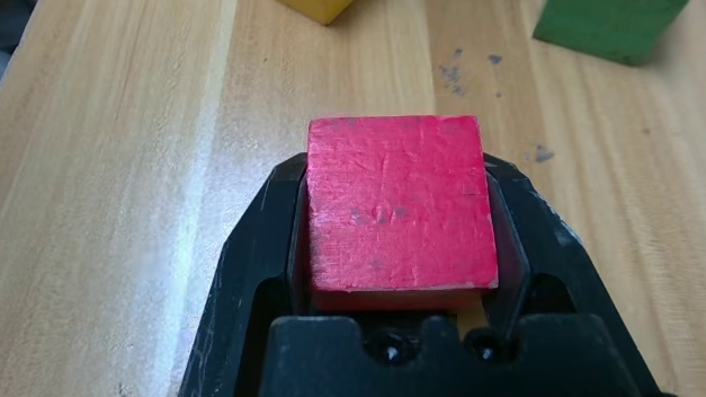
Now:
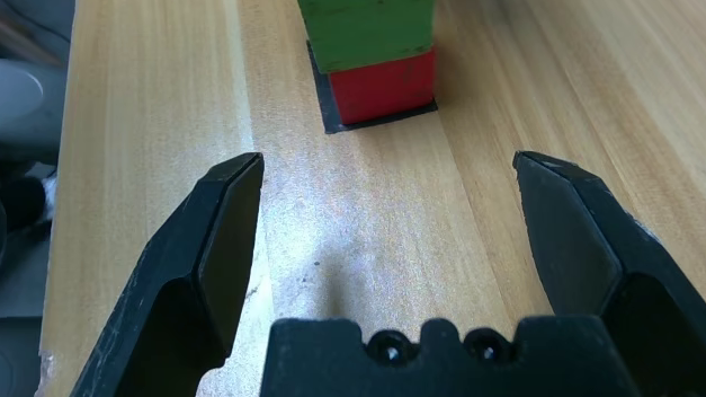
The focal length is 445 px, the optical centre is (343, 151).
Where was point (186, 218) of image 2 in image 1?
on the gripper
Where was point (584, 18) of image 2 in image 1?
[702, 237]
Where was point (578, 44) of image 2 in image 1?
[686, 279]
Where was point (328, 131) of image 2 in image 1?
hidden
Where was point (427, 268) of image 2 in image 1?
out of view
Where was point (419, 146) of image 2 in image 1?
hidden
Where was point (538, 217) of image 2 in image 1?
on the gripper
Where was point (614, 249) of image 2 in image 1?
on the gripper
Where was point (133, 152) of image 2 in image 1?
[19, 279]
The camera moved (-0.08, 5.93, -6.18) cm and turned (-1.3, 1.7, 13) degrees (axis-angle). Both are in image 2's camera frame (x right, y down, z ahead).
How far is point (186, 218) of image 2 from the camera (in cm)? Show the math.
Same point in image 1: it moves with the camera, so can't triangulate
Depth ≈ 9.2 cm
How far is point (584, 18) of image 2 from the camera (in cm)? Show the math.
Same point in image 1: (702, 237)
Lens distortion: small
Corrected for the turn = (702, 237) rotated by (1.3, -1.7, -13) degrees = (689, 146)
Disparity in y = 146 - 18 = 128 px
Pixels from centre = 146 - 151 = -5 px
Depth = (focal length * move down - pixels from centre * move ahead) / disparity = (445 * 5.93 - (-5) * (-6.18)) / 128 = (2638.85 - 30.9) / 128 = 2607.95 / 128 = 20.4 cm
